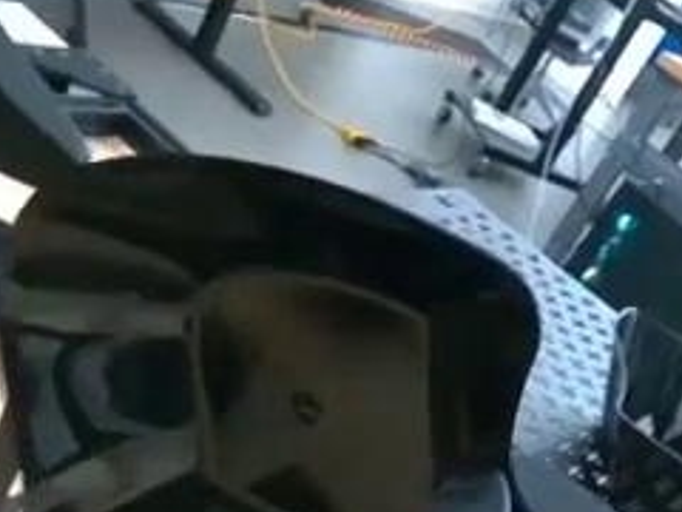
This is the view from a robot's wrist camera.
the point at x=544, y=163 camera range: 374 cm
measured depth of the point at x=674, y=98: 325 cm
depth to the point at x=456, y=143: 385 cm
closest between the point at x=339, y=120 and the point at x=674, y=439: The point at x=674, y=439
the point at x=450, y=155 camera range: 370 cm
the point at x=598, y=476 depth estimate: 28 cm
